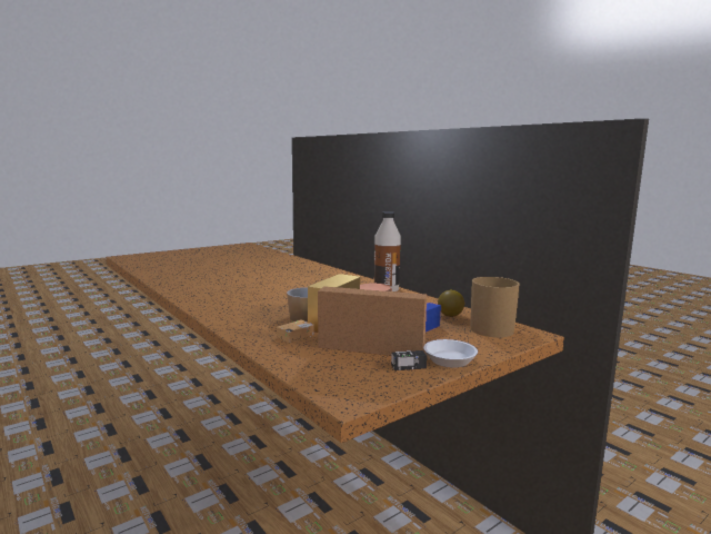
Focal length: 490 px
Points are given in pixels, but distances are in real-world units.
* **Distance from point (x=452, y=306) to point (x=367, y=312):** 0.263 metres
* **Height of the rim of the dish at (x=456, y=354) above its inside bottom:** 0.015 metres
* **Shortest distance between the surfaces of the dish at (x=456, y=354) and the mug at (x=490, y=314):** 0.102 metres
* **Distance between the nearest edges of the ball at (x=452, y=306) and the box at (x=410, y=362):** 0.241 metres
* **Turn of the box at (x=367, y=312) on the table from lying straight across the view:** 14 degrees
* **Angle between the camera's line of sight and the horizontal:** 12 degrees
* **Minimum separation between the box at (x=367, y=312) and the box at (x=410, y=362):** 0.017 metres
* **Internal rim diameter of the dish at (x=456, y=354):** 0.079 metres
